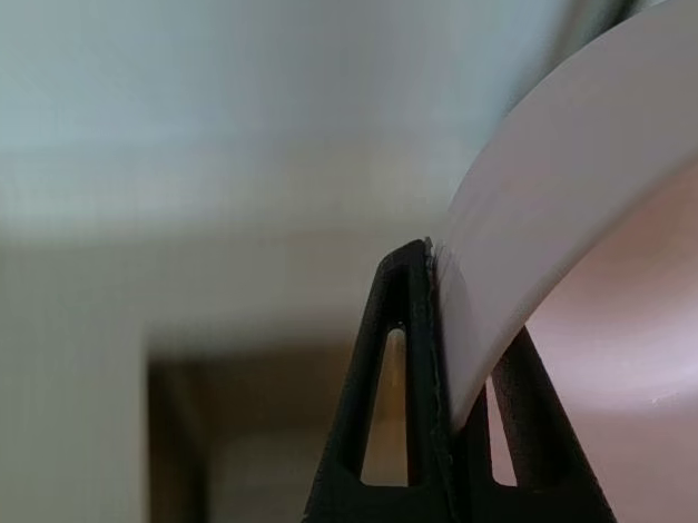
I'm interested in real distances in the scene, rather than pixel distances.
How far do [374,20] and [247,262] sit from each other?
20.2cm

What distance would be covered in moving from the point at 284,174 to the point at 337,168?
0.119 ft

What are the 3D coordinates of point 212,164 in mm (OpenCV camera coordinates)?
(-89, -63, 479)

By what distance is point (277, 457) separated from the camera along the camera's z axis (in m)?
0.606

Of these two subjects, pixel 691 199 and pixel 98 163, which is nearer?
pixel 691 199

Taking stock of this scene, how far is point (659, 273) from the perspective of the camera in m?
0.162

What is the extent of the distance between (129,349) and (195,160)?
133 millimetres

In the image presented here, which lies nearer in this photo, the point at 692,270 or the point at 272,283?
the point at 692,270

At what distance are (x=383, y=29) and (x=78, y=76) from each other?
17.4cm

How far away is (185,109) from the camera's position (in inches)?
17.42

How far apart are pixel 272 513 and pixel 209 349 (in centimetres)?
21.5

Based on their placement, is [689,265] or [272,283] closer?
[689,265]

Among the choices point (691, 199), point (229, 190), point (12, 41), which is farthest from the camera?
point (229, 190)

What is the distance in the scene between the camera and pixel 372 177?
1.676ft

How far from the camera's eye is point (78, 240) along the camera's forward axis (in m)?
0.521

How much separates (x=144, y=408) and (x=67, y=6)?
0.781 ft

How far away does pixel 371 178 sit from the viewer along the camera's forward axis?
51.0 cm

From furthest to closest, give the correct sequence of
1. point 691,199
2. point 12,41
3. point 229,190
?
point 229,190
point 12,41
point 691,199

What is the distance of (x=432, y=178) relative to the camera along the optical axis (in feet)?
1.706

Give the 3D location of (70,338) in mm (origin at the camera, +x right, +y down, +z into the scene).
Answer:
(-186, 52, 484)

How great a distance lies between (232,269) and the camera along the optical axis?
532 millimetres

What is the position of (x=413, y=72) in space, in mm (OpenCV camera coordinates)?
(40, -115, 449)

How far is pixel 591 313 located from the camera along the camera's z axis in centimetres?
16.5
